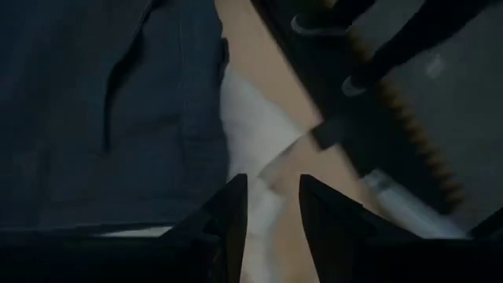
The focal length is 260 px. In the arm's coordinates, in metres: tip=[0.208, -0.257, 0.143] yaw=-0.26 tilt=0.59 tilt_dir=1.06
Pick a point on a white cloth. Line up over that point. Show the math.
White cloth: at (251, 134)
Going straight down, the gripper lands at: (239, 195)
Offset right in the image ≈ 0.011 m
Offset up in the image ≈ 0.062 m
Image right, in the arm's axes = (cos(yaw), sin(yaw)) = (cos(-0.26), sin(-0.26)) = (0.966, -0.257)
Image up, in the arm's axes = (-sin(yaw), cos(yaw)) = (0.257, 0.966)
Move = offset right · image right + offset up · image up = 0.011 · (0.966, -0.257) + 0.062 · (0.257, 0.966) = (0.027, 0.057) m
New position = tip + move = (0.208, -0.257) + (0.027, 0.057) = (0.235, -0.200) m
Distance to move = √(0.027² + 0.057²) = 0.063 m
Lined up already (within 0.02 m)? 0.063 ≥ 0.02, so no
